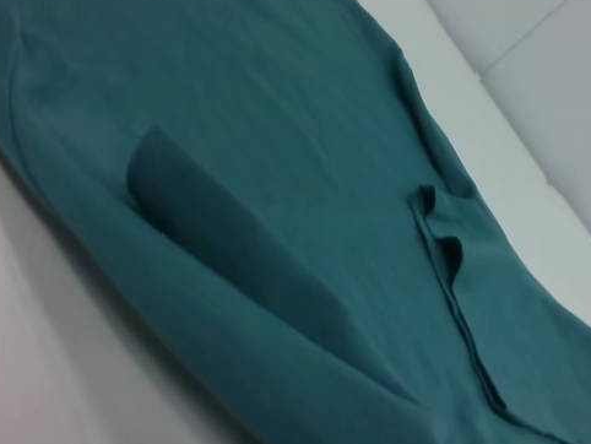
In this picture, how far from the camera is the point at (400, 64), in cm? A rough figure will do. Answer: 68 cm.
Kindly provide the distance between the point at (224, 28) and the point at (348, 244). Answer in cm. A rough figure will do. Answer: 16 cm.
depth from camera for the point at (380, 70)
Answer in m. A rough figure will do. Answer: 0.67 m.
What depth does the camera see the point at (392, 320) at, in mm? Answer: 388 mm.
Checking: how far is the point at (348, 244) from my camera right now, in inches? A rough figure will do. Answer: 16 in.
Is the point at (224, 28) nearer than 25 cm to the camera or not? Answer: Nope.
